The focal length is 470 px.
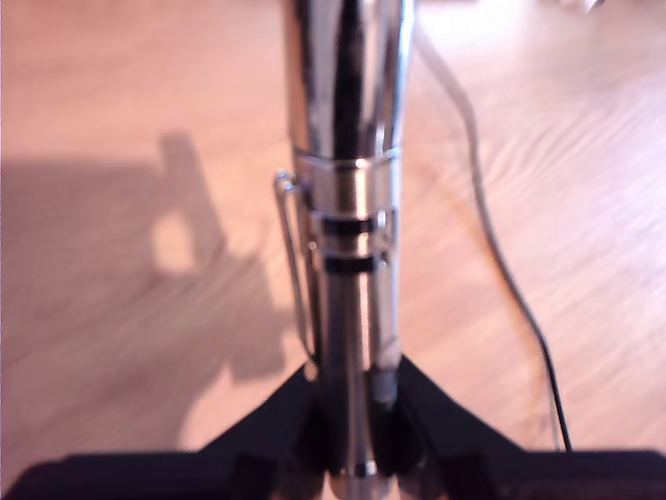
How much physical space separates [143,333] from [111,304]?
0.070 feet

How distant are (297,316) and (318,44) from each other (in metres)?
0.22

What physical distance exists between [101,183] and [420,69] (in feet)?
0.75

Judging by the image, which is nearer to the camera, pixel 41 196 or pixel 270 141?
pixel 41 196

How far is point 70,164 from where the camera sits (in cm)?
24.8

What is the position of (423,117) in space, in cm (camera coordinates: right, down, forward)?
(5.6, -10.2, 33.7)

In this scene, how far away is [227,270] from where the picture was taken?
0.27 metres

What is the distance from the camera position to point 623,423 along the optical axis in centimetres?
35.0

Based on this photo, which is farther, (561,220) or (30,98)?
(561,220)

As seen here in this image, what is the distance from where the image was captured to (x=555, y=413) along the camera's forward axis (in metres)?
0.33

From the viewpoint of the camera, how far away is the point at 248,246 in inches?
10.76

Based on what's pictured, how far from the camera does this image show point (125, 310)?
24.4 centimetres

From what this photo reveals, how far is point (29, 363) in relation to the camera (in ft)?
0.74

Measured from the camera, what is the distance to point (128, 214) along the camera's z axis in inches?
9.97

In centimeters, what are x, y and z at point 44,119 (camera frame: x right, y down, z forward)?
(-15.7, -7.4, 24.7)

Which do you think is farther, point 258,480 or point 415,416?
point 415,416

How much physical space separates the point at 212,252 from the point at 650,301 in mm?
346

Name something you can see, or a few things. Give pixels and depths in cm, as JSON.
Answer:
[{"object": "light-brown wood-grain worktop", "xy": [125, 313], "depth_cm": 24.3}]
